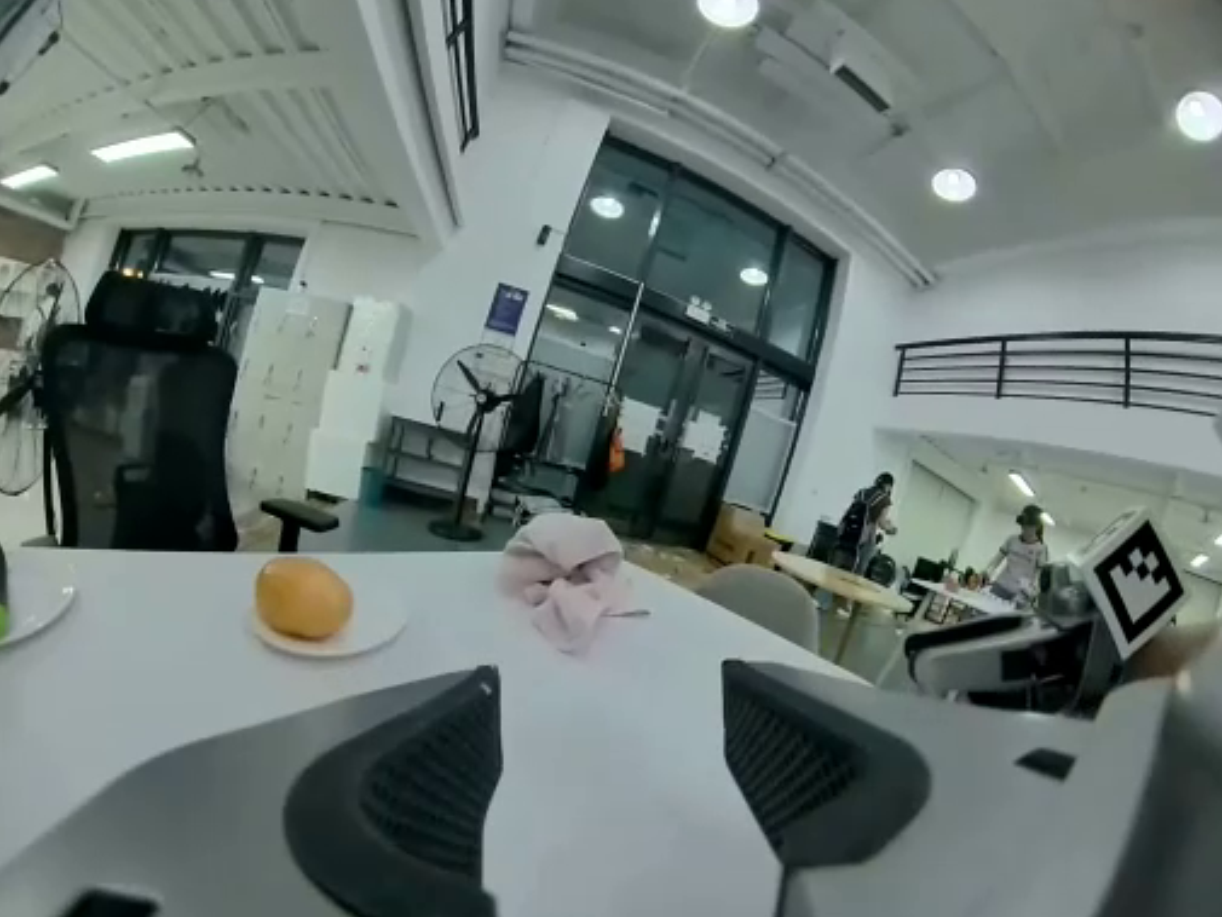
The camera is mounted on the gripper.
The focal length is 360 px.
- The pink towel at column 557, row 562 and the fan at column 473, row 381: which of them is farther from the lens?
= fan
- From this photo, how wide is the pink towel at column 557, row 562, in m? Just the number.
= 0.14
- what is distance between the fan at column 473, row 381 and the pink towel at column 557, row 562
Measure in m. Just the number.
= 2.36
